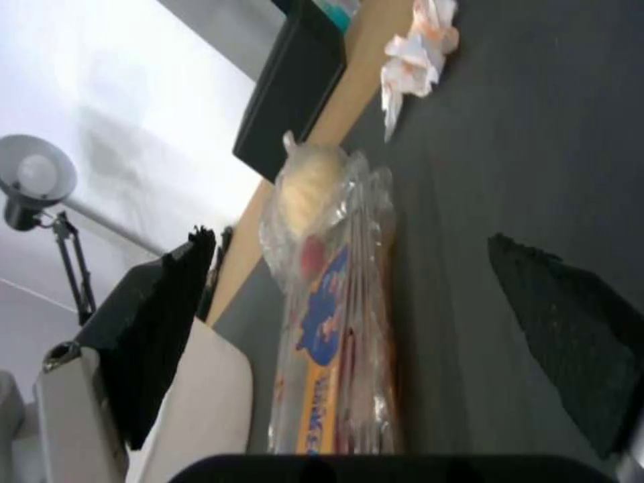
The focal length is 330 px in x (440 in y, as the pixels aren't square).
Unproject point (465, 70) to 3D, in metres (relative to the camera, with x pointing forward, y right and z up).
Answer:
(0.250, 0.109, 0.098)

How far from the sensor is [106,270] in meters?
0.968

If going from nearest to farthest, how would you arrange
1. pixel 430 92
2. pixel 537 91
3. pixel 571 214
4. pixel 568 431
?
pixel 568 431 → pixel 571 214 → pixel 537 91 → pixel 430 92

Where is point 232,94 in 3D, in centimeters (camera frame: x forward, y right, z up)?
(66.3, -18.4, 22.4)

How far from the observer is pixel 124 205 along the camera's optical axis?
2.836ft

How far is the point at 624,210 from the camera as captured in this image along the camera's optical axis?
0.133 m

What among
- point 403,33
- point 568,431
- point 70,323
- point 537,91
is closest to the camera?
point 568,431

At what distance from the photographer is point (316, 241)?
279 millimetres

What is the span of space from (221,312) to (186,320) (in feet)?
1.892

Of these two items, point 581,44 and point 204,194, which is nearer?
point 581,44

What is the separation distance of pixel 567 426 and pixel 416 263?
114 millimetres

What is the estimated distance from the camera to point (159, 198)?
0.841m

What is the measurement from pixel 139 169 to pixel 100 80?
6.76 inches

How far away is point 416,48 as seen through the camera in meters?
0.254

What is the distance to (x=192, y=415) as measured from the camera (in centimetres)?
29.4

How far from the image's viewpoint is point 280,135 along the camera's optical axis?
536mm

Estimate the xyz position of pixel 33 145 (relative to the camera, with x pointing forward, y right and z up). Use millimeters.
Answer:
(626, -557, 138)

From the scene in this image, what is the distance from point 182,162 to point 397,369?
2.314 feet

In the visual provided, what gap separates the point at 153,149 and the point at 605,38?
2.614 feet

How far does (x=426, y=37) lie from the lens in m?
0.256

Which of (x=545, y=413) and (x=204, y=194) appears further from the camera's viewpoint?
(x=204, y=194)

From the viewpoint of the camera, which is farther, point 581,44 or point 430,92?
point 430,92

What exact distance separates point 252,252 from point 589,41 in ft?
1.759
